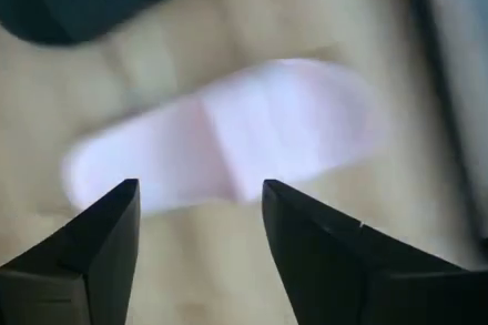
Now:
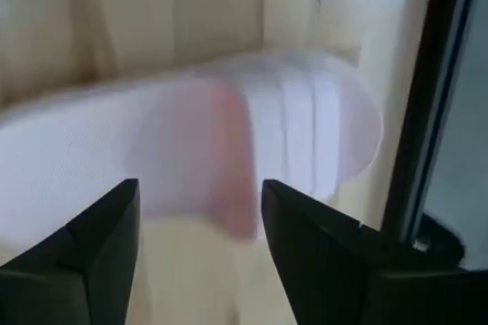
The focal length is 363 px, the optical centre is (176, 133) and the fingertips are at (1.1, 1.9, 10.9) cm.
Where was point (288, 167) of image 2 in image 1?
[256, 152]
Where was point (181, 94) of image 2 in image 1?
[179, 116]
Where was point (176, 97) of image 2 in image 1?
[177, 117]
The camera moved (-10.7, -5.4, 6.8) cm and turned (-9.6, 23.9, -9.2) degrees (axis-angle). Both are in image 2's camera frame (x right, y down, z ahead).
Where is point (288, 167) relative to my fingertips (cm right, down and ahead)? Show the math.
In image 1: (256, 152)
Lens distortion: small
Corrected for the turn = (256, 152) rotated by (9.6, -23.9, 9.2) degrees = (104, 91)
Disparity in x = 104 - 288 = -184 px
Pixels from centre = 104 - 176 = -72 px
Depth = (focal length * move right - pixels from centre * move ahead) / disparity = (363 * (-10.7) - (-72) * 6.8) / (-184) = (-3884.1 - (-489.6)) / (-184) = -3394.5 / (-184) = 18.4 cm
Right of the camera = (x - centre x) * depth / focal length = (288 - 176) * 18.4 / 363 = 5.7 cm
Down from the camera = (y - centre y) * depth / focal length = (167 - 133) * 18.4 / 363 = 1.7 cm
Offset = (right, down, depth) - fingertips = (5.7, 1.7, 18.4) - (1.1, 1.9, 10.9) = (4.6, -0.2, 7.5) cm
Would closing now pinch that exact spot? no
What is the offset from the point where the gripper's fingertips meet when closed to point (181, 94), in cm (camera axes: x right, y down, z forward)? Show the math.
In image 1: (179, 116)
Lens distortion: small
Corrected for the turn = (179, 116) rotated by (9.6, -23.9, 9.2) degrees = (26, 37)
Disparity in x = 26 - 181 = -155 px
Pixels from centre = 26 - 176 = -150 px
Depth = (focal length * move right - pixels from centre * move ahead) / disparity = (363 * (-10.7) - (-150) * 6.8) / (-155) = (-3884.1 - (-1020)) / (-155) = -2864.1 / (-155) = 18.5 cm
Right of the camera = (x - centre x) * depth / focal length = (181 - 176) * 18.5 / 363 = 0.3 cm
Down from the camera = (y - centre y) * depth / focal length = (94 - 133) * 18.5 / 363 = -2.0 cm
Offset = (right, down, depth) - fingertips = (0.3, -2.0, 18.5) - (1.1, 1.9, 10.9) = (-0.8, -3.9, 7.6) cm
Would closing now pinch that exact spot? no
